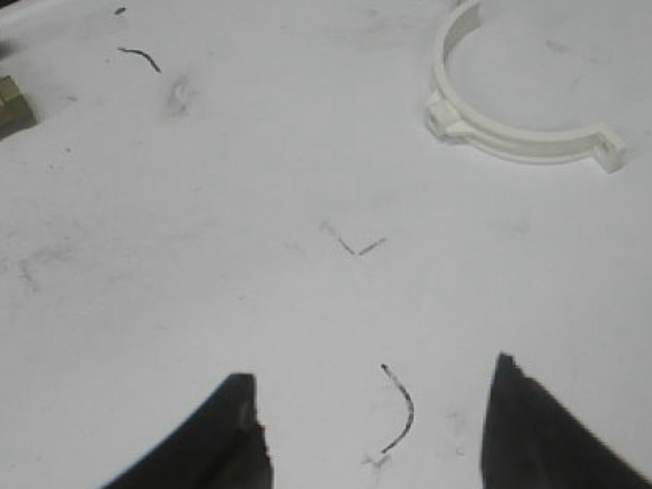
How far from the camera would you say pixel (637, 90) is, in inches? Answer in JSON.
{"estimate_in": 17.3}
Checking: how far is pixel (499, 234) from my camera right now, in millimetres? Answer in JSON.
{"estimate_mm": 394}
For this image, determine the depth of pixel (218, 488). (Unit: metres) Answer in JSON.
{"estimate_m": 0.092}
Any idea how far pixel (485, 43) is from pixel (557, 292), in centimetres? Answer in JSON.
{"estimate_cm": 17.5}
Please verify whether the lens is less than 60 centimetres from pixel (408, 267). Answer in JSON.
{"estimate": true}
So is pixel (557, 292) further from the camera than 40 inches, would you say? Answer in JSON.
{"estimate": false}
